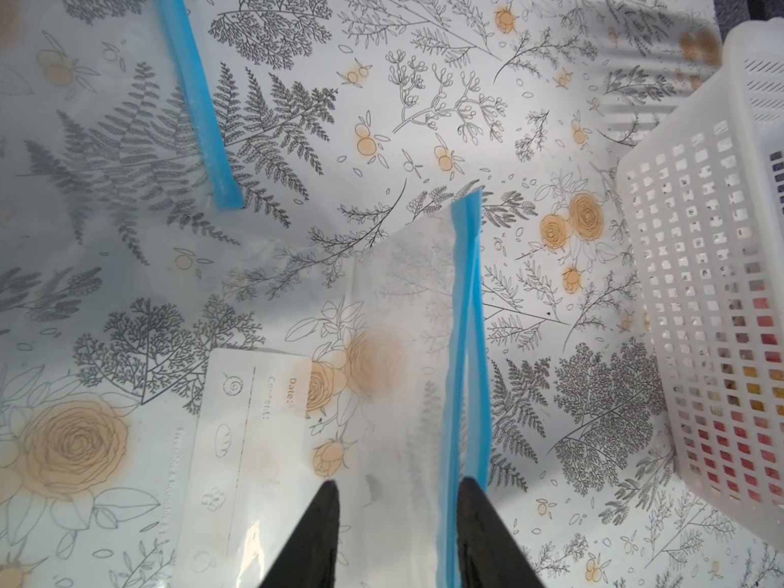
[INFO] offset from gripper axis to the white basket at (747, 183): 206 mm right; 56 mm up
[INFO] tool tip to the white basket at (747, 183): 257 mm
